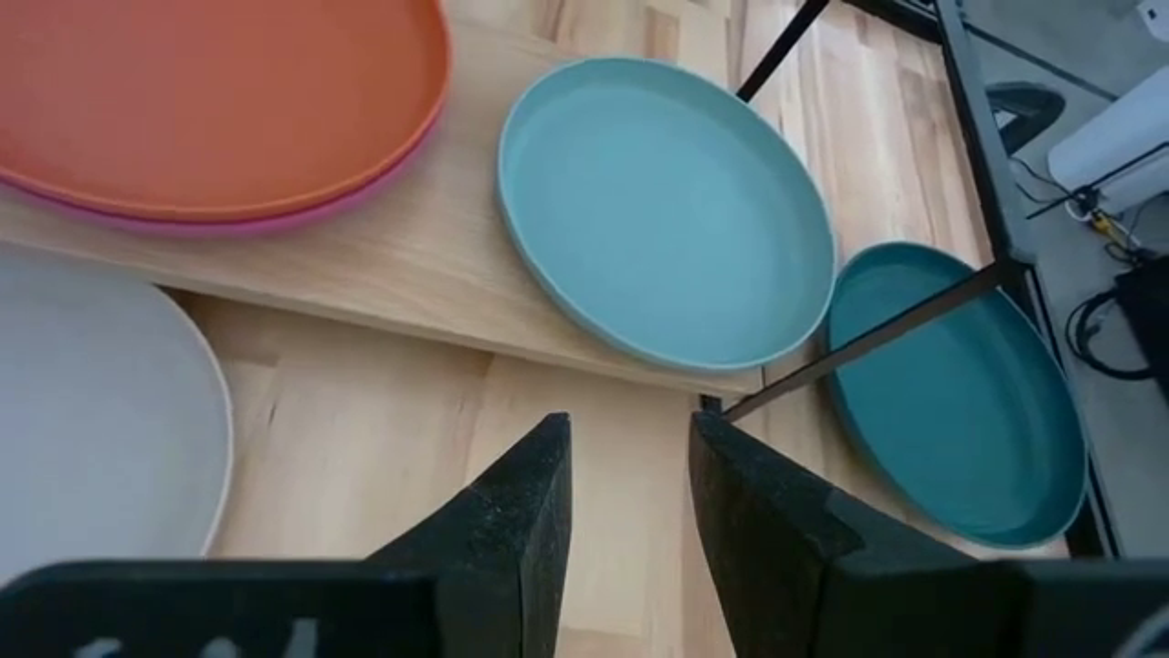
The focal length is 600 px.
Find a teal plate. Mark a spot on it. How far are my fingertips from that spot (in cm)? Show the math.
Where the fingertips would meet: pixel (636, 433), depth: about 10.9 cm
Teal plate: pixel (667, 218), depth: about 31.7 cm
Forward = object depth - fingertip depth = 31.7 - 10.9 = 20.8 cm
Right of the fingertips: about 3.7 cm
Down from the fingertips: about -7.9 cm
Distance = sqrt(forward^2 + right^2 + down^2) = sqrt(20.8^2 + 3.7^2 + (-7.9)^2) = 22.6 cm
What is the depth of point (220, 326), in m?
0.26
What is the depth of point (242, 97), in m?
0.25
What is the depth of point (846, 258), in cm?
42.4
